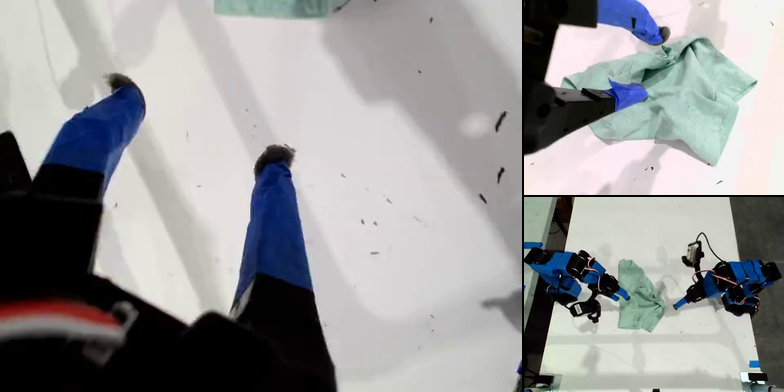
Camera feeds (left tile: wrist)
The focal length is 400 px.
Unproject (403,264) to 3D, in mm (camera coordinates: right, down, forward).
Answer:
(110, 52, 304)

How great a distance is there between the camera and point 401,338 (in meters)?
0.333

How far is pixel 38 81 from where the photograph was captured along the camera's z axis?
0.559 metres

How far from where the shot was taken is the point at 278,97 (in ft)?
1.035

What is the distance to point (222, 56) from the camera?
0.335m

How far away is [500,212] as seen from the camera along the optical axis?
0.249 metres

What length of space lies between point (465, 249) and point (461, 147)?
0.071m

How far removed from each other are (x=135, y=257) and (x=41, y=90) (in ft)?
0.881

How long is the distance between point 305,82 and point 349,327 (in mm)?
219

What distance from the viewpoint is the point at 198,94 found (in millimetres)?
370

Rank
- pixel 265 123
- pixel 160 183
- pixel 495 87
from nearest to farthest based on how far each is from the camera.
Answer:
pixel 495 87
pixel 265 123
pixel 160 183

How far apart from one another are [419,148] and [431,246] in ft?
0.234

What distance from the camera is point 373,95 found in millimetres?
270

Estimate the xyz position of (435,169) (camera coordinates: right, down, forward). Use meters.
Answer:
(0.116, -0.017, 0.263)

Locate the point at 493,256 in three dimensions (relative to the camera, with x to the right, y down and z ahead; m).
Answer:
(0.153, 0.039, 0.262)

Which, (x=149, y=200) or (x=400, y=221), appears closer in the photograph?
(x=400, y=221)

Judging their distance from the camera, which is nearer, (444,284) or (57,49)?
(444,284)

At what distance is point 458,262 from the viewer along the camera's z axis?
27.8 centimetres

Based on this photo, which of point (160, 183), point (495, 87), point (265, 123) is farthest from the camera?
point (160, 183)

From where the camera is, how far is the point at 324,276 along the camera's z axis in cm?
35.8

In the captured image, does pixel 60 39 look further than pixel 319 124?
Yes

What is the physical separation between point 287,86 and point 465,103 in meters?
0.124

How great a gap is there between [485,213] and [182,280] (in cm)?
36.6
